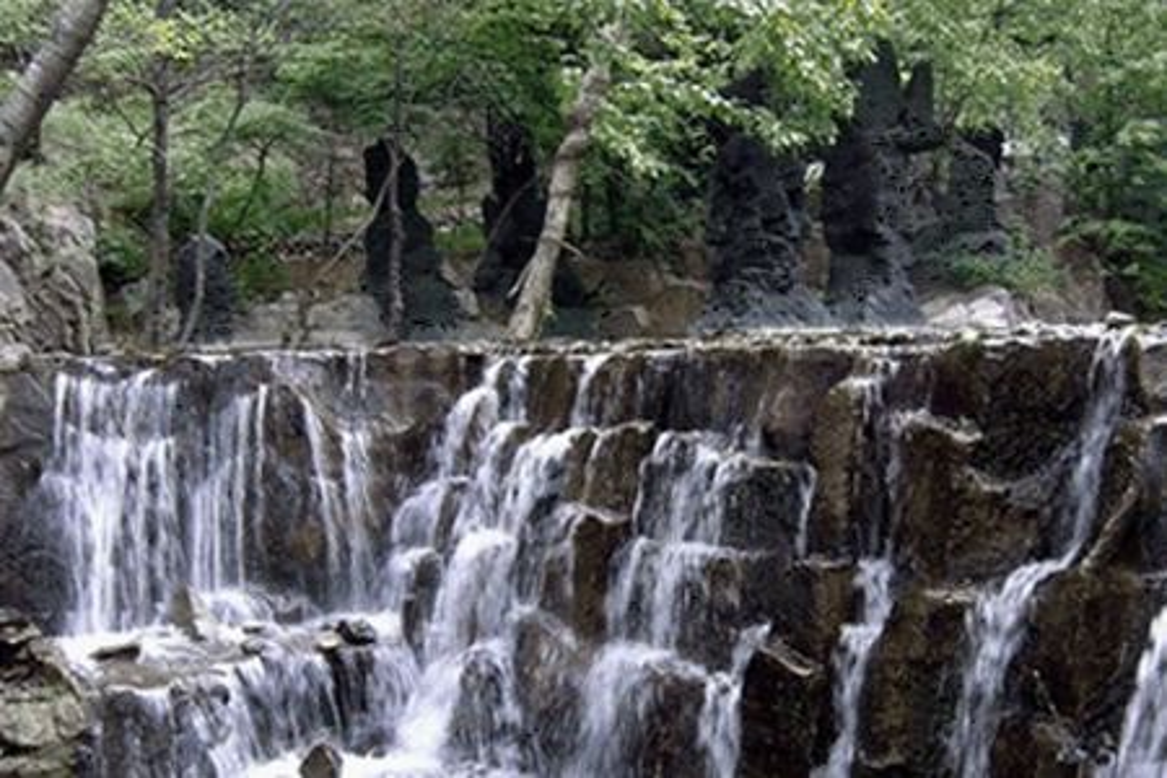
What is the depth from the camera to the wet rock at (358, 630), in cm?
1017.2
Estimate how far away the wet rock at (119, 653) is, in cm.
947.7
